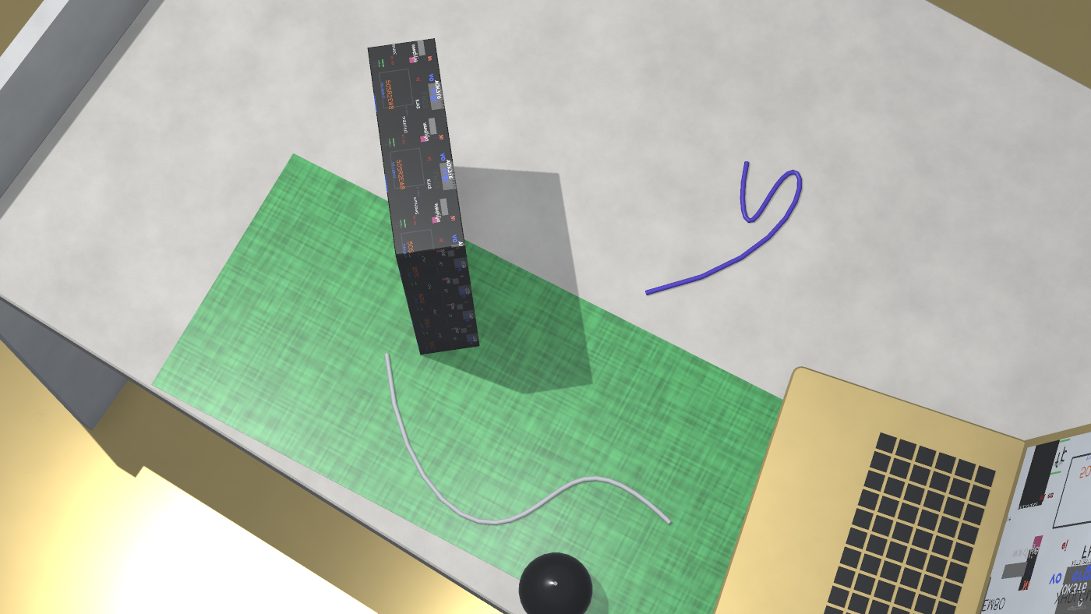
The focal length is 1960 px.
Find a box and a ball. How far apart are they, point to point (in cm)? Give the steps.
Box: at (423, 195), depth ≈ 160.5 cm
Ball: at (556, 585), depth ≈ 173.0 cm
Difference in the image plane ≈ 35.4 cm
Depth difference = 173.0 - 160.5 = 12.5 cm
Total distance = √(difference in the image plane² + depth difference²) = √(35.4² + 12.5²) = 37.5 cm
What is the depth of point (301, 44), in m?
1.97
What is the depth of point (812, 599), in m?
1.78
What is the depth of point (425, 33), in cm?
196.8
